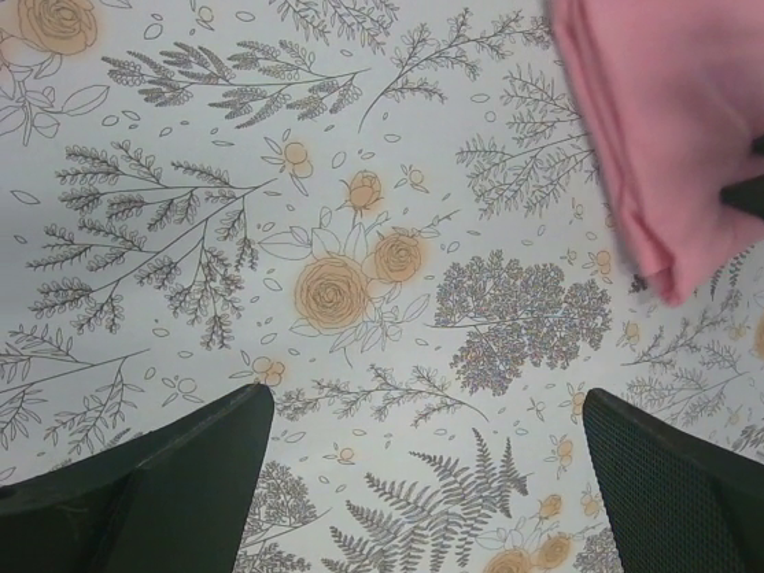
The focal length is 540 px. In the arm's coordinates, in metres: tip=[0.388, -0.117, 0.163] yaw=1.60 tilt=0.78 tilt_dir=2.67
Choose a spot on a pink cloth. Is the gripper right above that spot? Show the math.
Pink cloth: at (678, 81)
Spot straight below the gripper: (306, 315)
Offset right in the image ~ 0.234 m
Offset up in the image ~ 0.133 m
Image right, in the arm's axes = (cos(yaw), sin(yaw)) = (cos(1.60), sin(1.60)) = (-0.029, 1.000)
Image up, in the arm's axes = (-sin(yaw), cos(yaw)) = (-1.000, -0.029)
Move = offset right * image right + offset up * image up = 0.234 * (-0.029, 1.000) + 0.133 * (-1.000, -0.029) = (-0.140, 0.230) m
Goal = tip + move = (0.388, -0.117) + (-0.140, 0.230) = (0.248, 0.113) m
Distance to move = sqrt((-0.140)**2 + 0.230**2) = 0.269 m
Lined up (within 0.02 m)? 0.269 >= 0.02, so no
